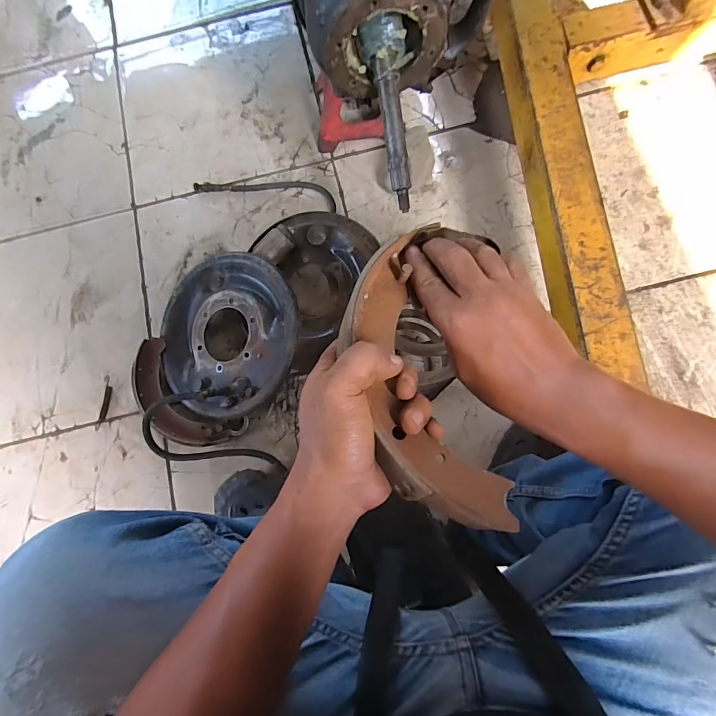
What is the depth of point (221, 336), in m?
0.66
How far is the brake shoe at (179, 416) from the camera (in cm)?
70.2
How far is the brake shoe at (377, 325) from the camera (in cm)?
26.9
